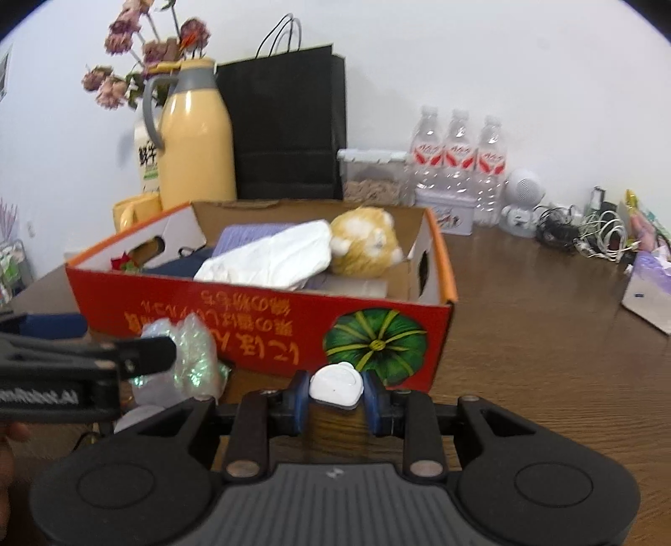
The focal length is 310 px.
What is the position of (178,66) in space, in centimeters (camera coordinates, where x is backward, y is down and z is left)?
(-34.6, -38.2, 25.6)

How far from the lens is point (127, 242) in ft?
0.94

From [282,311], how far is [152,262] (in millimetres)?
249

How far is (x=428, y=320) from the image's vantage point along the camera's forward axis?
0.514ft

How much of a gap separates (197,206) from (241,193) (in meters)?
0.19

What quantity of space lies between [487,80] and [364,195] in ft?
1.20

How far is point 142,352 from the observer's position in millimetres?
118

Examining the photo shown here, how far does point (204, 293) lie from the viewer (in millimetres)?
178

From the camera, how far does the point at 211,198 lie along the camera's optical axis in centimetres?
46.5

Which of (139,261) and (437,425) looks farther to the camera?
(139,261)

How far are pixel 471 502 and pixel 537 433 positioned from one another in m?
0.03

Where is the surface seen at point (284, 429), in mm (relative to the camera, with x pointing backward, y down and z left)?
(-89, 38, 16)

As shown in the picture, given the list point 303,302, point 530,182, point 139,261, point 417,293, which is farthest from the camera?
point 530,182

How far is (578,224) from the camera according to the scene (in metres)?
0.47

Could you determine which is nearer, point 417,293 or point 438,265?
point 438,265

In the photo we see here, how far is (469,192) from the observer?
1.731ft

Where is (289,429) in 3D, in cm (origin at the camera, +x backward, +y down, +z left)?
(-8.9, 3.8, 1.4)

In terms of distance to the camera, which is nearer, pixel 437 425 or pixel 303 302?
pixel 437 425

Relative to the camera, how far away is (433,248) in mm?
242

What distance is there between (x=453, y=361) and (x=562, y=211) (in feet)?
1.60

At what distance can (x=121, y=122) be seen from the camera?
63.8 centimetres

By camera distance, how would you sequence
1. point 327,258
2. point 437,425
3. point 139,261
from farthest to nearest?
1. point 139,261
2. point 327,258
3. point 437,425

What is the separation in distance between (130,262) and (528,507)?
0.34 meters
